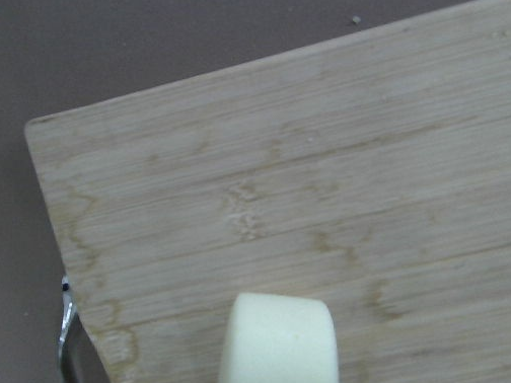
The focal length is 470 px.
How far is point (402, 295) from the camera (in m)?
0.17
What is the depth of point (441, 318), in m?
0.17
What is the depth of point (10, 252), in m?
0.20
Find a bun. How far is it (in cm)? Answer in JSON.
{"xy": [279, 350], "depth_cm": 13.9}
